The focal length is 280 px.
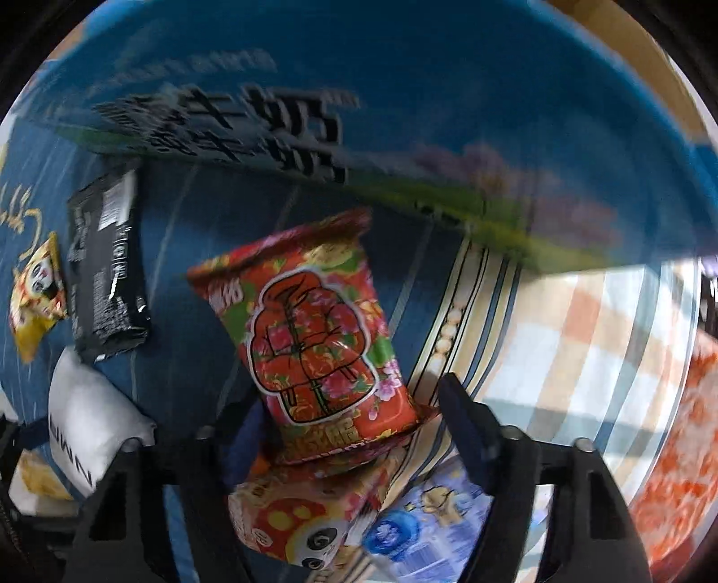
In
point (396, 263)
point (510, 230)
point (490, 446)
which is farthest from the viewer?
point (396, 263)

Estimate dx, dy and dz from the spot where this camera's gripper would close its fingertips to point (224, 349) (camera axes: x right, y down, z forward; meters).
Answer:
(-0.066, -0.014, 0.004)

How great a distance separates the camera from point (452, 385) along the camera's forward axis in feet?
0.33

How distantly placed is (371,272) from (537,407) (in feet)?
0.41

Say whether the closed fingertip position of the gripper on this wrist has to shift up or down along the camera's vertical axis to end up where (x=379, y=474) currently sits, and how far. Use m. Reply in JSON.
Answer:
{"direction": "down", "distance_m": 0.039}

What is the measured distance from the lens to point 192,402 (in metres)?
0.14

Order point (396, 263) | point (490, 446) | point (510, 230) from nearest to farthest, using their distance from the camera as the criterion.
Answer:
point (490, 446) < point (510, 230) < point (396, 263)

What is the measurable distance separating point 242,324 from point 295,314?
20 mm

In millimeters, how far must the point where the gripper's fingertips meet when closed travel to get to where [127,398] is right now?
152

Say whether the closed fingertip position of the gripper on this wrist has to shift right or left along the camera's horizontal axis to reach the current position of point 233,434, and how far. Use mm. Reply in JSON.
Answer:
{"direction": "left", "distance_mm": 37}

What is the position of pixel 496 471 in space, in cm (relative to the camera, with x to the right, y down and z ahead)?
(4.2, 4.7, 6.0)

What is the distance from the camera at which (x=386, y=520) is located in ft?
0.39

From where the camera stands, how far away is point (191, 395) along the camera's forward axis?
0.445 feet

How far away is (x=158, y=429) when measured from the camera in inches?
5.40

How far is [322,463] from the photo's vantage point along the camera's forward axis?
9.8 centimetres

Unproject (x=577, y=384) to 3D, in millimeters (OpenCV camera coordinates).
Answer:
(144, 50, 125)

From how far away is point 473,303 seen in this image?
124 millimetres

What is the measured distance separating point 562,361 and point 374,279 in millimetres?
122

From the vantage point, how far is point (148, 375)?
137 millimetres

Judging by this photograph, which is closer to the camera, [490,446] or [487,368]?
[490,446]

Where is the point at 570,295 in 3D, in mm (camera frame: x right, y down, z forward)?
(127, -5, 122)

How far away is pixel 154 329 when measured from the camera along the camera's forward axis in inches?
5.25

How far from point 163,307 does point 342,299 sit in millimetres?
109

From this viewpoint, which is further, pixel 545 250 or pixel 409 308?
pixel 409 308

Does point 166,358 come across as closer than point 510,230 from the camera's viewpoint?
No

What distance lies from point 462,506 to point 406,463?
1.97 inches

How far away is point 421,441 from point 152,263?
17.6 cm
